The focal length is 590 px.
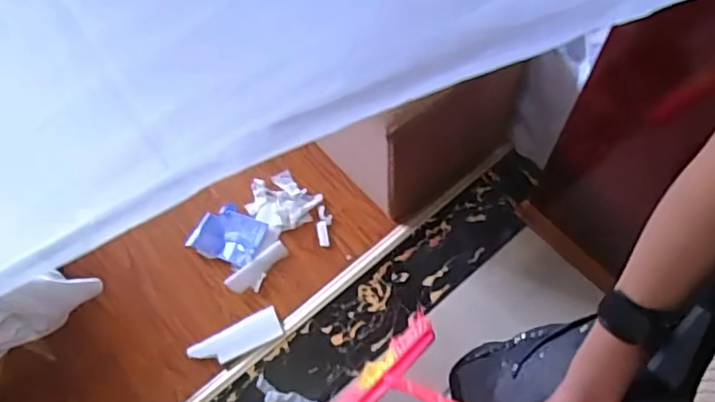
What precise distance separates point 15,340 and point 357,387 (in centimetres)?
69.3

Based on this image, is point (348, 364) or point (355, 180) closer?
point (348, 364)

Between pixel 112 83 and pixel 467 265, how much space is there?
1.191 m

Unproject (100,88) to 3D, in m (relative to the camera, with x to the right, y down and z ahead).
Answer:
(-0.219, -0.096, 0.504)

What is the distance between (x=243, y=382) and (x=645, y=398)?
3.475ft

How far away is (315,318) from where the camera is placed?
1502mm

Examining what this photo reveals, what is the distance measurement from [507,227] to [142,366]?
101.7 cm

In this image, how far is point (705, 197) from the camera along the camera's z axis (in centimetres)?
45.3

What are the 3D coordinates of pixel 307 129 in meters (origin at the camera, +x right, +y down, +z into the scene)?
(-0.055, -0.079, 0.652)

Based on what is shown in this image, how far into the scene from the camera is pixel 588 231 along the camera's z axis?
1481mm

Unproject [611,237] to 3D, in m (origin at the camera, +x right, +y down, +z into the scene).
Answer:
(0.630, 0.091, 1.462)

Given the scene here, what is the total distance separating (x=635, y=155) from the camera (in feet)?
4.967

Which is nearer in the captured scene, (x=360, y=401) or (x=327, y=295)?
(x=360, y=401)

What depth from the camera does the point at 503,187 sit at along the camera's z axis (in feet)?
5.407

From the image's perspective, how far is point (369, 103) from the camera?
0.654 meters

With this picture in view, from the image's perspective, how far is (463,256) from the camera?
1.565 meters

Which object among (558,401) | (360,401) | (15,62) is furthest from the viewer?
(360,401)

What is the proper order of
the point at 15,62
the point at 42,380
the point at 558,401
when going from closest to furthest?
the point at 15,62
the point at 558,401
the point at 42,380

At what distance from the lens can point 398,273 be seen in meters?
1.544

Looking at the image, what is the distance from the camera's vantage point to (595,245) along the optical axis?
1.462 m

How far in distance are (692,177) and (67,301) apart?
1.160 metres

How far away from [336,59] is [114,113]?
8.86 inches
